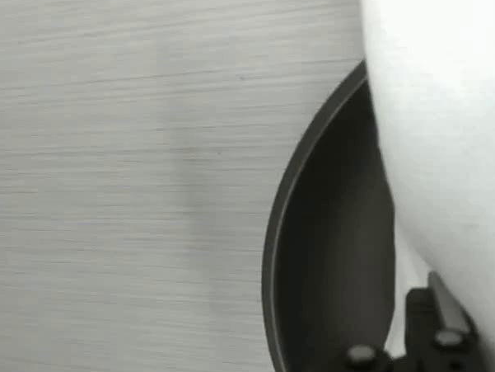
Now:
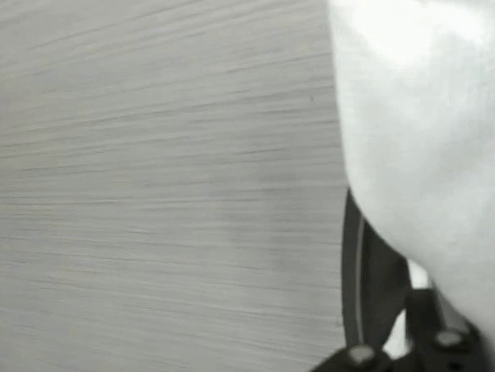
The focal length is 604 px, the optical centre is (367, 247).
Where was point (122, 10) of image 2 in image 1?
[64, 74]
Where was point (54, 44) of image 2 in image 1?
out of view
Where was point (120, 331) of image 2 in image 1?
[41, 320]
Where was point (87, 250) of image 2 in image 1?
[12, 254]
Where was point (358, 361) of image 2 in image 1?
on the gripper
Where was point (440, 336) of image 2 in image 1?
on the gripper
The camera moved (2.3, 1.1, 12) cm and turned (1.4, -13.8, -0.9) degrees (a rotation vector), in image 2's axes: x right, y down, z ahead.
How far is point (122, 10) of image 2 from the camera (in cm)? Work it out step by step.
Same point in image 1: (64, 74)
Lens distortion: small
Without the rotation = (64, 74) rotated by (-1.4, 13.8, 0.9) degrees = (233, 100)
Disparity in x = 233 - 122 = 111 px
Pixels from centre = 233 - 367 = -134 px
Depth = (focal length * move right - pixels from centre * move ahead) / disparity = (604 * 2.3 - (-134) * 12) / 111 = (1389.2 - (-1608)) / 111 = 2997.2 / 111 = 27.0 cm
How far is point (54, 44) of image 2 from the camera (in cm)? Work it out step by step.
Same point in image 1: out of view, so can't triangulate
Depth by eye: about 30.3 cm
